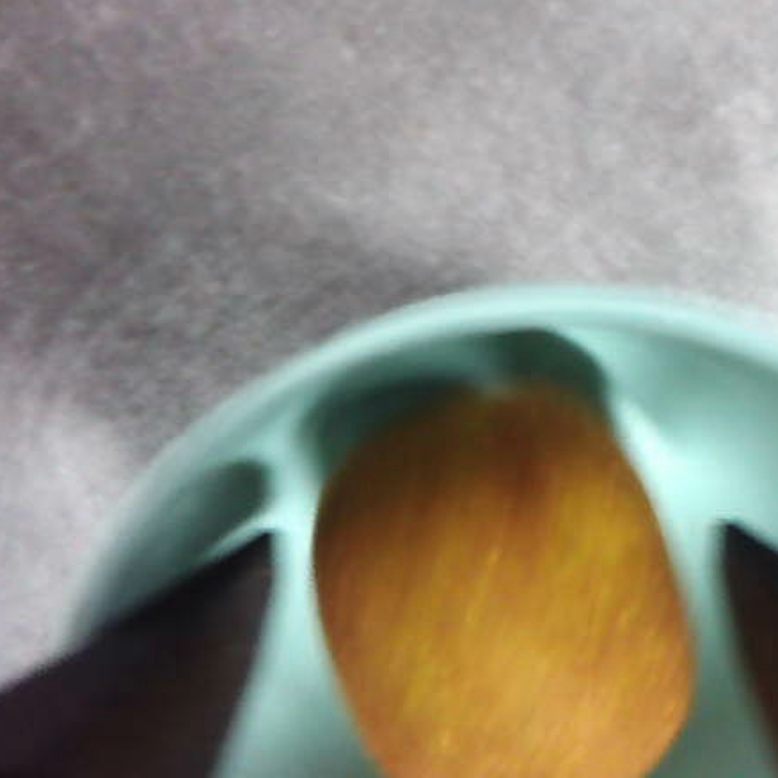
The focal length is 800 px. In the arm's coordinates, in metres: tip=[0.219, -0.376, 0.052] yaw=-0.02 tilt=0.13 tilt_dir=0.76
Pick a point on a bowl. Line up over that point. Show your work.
Bowl: pixel (631, 306)
Spot straight below the gripper: (508, 546)
Offset right in the image ≈ 0.024 m
Offset up in the image ≈ 0.030 m
Image right, in the arm's axes = (cos(yaw), sin(yaw)) = (cos(-0.02), sin(-0.02)) = (1.000, -0.020)
Image up, in the arm's axes = (-sin(yaw), cos(yaw)) = (0.020, 1.000)
Move = offset right × image right + offset up × image up = 0.024 × (1.000, -0.020) + 0.030 × (0.020, 1.000) = (0.025, 0.030) m
New position = tip + move = (0.219, -0.376) + (0.025, 0.030) = (0.244, -0.346) m
Length of the move = √(0.025² + 0.030²) = 0.039 m
Lined up before the move (within 0.02 m)? 0.039 ≥ 0.02, so no
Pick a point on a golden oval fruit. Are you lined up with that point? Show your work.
Golden oval fruit: pixel (505, 585)
Spot straight below the gripper: (508, 546)
Offset right in the image ≈ -0.002 m
Offset up in the image ≈ 0.006 m, ignoring height (the point only appears below the landing spot because of the viewpoint)
Image right, in the arm's axes = (cos(yaw), sin(yaw)) = (cos(-0.02), sin(-0.02)) = (1.000, -0.020)
Image up, in the arm's axes = (-sin(yaw), cos(yaw)) = (0.020, 1.000)
Move = offset right × image right + offset up × image up = -0.002 × (1.000, -0.020) + 0.006 × (0.020, 1.000) = (-0.002, 0.006) m
New position = tip + move = (0.219, -0.376) + (-0.002, 0.006) = (0.217, -0.370) m
Length of the move = √((-0.002)² + 0.006²) = 0.006 m
Lined up (within 0.02 m)? 0.006 < 0.02, so yes
